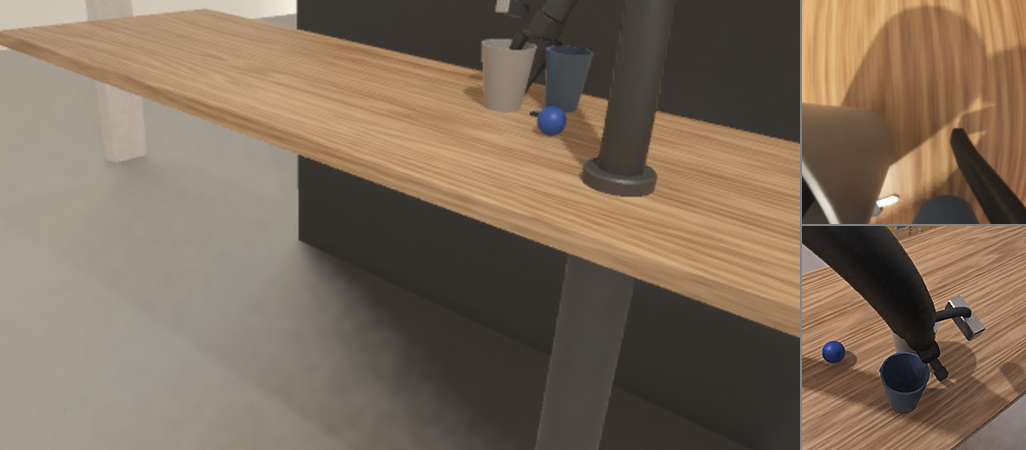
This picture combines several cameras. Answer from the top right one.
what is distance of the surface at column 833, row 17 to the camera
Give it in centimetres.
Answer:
13.6 centimeters
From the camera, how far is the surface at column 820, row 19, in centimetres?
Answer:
13.8 centimeters
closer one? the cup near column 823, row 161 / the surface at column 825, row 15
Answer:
the cup near column 823, row 161
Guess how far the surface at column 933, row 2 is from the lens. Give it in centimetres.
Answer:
12.3 centimeters
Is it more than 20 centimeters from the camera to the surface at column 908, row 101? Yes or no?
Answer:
no
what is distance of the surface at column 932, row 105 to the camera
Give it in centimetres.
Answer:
13.3 centimeters
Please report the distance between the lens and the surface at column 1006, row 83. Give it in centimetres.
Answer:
12.3 centimeters
